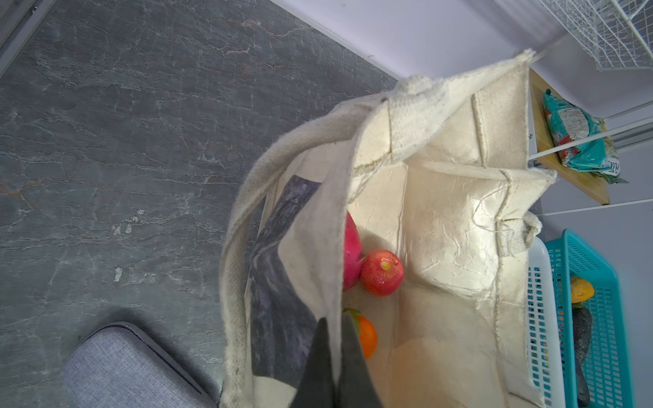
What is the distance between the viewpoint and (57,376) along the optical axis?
223 millimetres

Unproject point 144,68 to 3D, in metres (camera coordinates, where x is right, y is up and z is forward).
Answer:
(-0.255, 0.169, 0.313)

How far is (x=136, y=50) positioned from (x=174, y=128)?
0.11 meters

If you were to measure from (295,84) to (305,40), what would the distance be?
0.328 feet

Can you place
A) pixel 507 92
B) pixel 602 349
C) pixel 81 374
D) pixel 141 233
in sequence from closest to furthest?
pixel 507 92
pixel 81 374
pixel 141 233
pixel 602 349

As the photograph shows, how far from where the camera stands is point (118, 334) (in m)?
0.23

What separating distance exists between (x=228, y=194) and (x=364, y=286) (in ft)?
0.75

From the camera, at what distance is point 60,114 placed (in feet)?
0.87

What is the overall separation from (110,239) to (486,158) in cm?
41.4

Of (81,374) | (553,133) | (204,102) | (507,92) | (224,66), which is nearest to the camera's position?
(507,92)

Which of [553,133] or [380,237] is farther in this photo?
[553,133]

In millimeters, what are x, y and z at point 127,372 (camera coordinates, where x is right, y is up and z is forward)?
(-195, -154, 219)

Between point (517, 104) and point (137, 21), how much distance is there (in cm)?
47.2

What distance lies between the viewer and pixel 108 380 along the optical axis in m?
0.22

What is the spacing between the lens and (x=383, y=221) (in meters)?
0.38

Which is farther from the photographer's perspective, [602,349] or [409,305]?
[602,349]

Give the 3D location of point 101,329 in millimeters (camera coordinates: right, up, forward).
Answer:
(-228, -120, 229)

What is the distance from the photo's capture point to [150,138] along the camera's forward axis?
298 millimetres

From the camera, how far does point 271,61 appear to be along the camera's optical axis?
40.1 centimetres

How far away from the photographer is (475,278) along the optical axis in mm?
291

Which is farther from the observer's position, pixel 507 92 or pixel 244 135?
pixel 244 135

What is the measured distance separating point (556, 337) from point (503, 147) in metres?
0.42

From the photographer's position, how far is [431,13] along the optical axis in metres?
0.44
